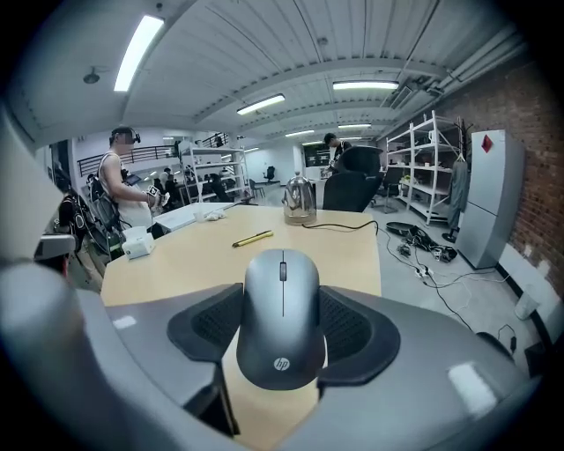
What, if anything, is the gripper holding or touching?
The gripper is holding a dark grey computer mouse between its two black pads.
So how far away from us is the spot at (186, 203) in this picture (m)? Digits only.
4.01
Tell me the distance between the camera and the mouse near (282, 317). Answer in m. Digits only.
0.09
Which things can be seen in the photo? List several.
Mouse, table, pen, glass kettle, office chair, shelves, fridge, people, cables
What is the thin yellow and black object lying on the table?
It looks like a pen or marker.
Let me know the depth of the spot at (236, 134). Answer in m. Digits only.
4.19
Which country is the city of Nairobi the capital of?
Nairobi is the capital of Kenya.
